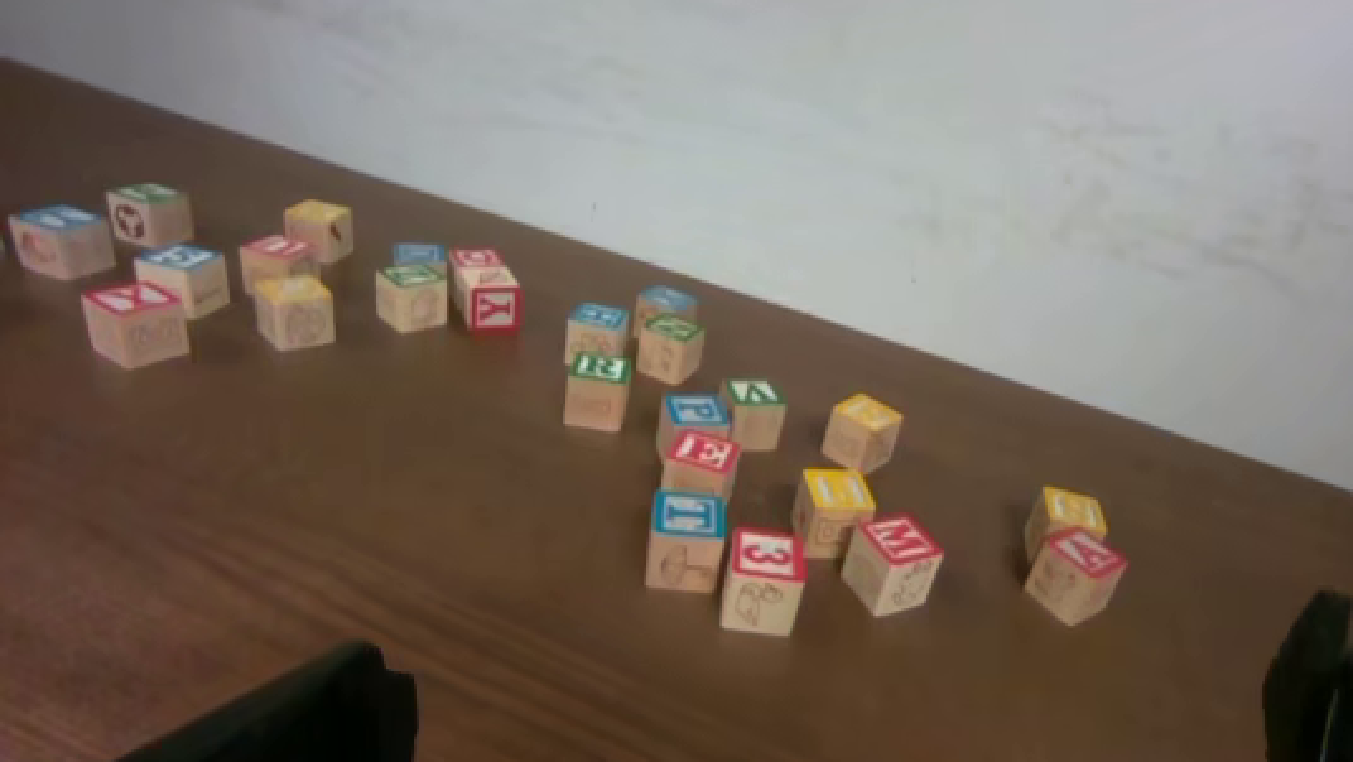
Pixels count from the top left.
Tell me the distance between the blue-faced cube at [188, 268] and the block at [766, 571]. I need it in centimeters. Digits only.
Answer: 36.9
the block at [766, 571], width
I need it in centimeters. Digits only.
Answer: 3.2
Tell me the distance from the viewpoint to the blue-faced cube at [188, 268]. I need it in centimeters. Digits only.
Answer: 44.4
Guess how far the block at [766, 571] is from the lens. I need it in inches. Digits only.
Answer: 13.0
